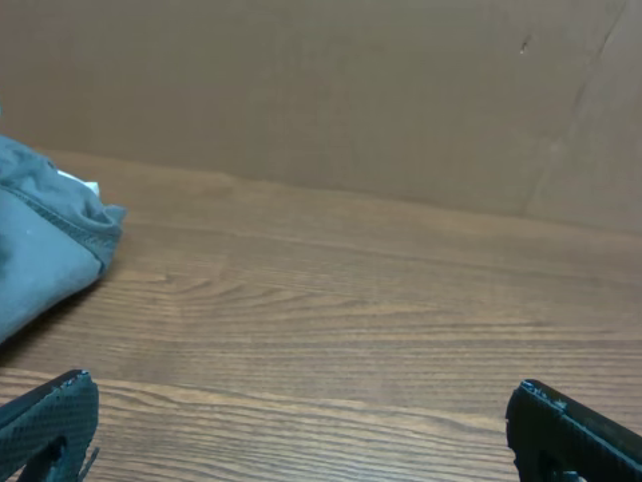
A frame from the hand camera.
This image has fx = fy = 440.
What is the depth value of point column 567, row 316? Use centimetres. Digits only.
44.7
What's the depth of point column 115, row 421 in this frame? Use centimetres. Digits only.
25.9
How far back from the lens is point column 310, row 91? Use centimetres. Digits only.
54.9
